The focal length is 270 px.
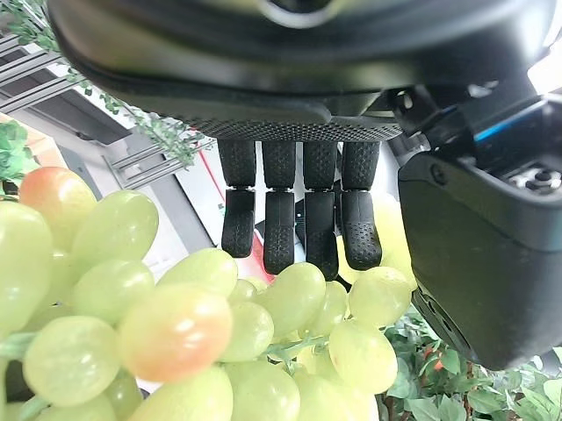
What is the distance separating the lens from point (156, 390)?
74 mm

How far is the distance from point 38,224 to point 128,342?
4.2cm

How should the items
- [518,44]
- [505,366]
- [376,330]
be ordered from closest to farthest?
[518,44] → [505,366] → [376,330]

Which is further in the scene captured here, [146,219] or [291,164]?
[291,164]

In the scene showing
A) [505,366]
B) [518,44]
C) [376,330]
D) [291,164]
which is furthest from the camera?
[291,164]

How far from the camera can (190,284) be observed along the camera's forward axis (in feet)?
0.252

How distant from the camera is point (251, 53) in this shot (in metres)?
0.046

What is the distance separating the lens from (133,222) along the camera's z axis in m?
0.090

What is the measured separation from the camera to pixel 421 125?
6.1cm

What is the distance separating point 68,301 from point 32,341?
0.050 ft

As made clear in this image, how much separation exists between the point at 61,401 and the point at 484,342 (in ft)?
0.357

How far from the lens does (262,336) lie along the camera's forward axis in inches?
3.49

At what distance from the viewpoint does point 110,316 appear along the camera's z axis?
76 millimetres

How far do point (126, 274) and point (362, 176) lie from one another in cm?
10.0

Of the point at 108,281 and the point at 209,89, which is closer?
the point at 209,89

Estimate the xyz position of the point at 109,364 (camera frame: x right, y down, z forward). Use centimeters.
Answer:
(-4.9, 3.9, 7.0)

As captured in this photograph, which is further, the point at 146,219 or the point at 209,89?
the point at 146,219

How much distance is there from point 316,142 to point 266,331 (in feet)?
0.266

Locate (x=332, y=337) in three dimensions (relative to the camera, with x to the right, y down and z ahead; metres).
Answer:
(0.013, 0.042, 0.094)

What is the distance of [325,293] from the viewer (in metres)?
0.102

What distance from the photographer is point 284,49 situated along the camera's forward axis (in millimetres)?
46

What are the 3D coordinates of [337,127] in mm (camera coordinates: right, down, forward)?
(13, -28, 82)

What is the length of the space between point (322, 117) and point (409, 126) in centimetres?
2.1
